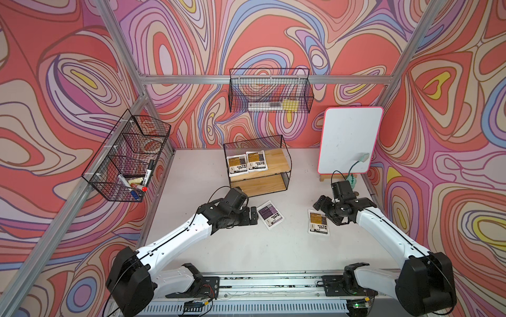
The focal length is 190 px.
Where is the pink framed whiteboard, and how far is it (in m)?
(344, 138), 0.963 m
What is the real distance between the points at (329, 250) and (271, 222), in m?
0.280
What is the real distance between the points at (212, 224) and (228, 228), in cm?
15.6
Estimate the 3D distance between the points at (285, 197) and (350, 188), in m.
0.398
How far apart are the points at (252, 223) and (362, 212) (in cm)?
36.6
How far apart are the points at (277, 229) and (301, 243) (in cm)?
12.0
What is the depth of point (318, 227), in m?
0.890
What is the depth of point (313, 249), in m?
0.849
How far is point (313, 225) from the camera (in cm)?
89.4
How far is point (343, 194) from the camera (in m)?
0.668
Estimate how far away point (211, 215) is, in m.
0.554
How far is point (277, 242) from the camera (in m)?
0.862
